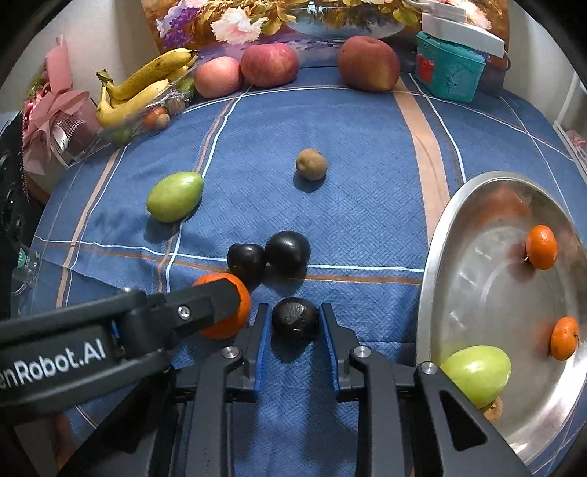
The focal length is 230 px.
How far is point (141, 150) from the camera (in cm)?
24.6
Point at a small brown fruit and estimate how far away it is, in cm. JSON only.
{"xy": [310, 163], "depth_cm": 15.3}
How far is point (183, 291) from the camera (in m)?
0.092
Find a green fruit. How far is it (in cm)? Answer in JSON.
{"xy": [176, 194], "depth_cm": 15.7}
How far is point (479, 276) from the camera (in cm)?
11.9
